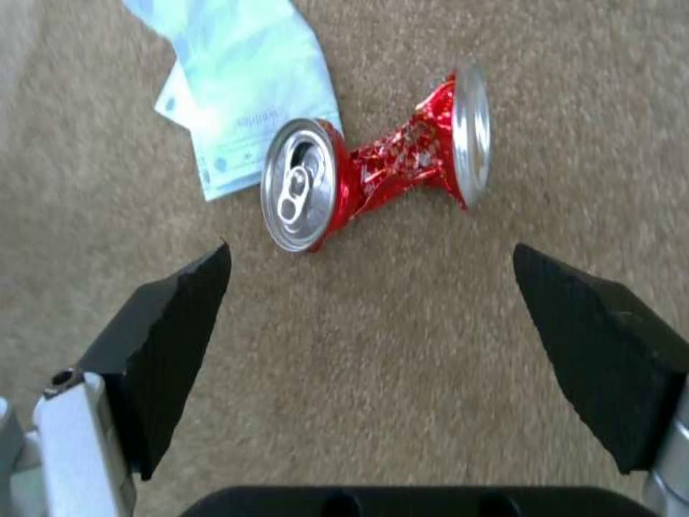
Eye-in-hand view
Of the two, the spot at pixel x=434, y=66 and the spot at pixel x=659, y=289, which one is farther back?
the spot at pixel x=434, y=66
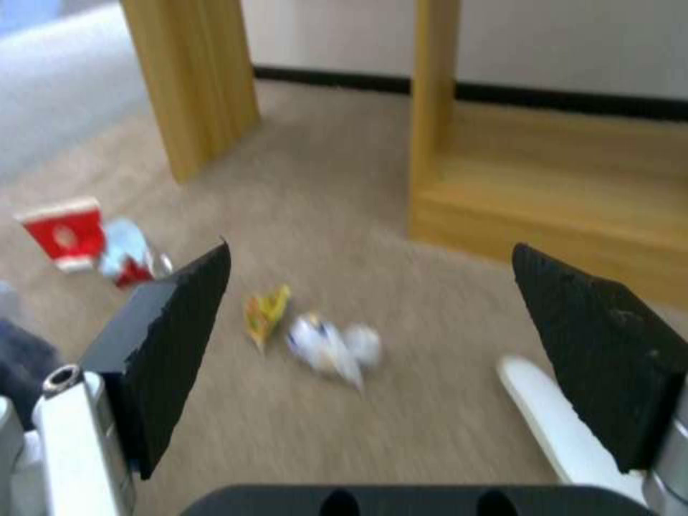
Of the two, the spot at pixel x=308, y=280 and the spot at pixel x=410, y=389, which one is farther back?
the spot at pixel x=308, y=280
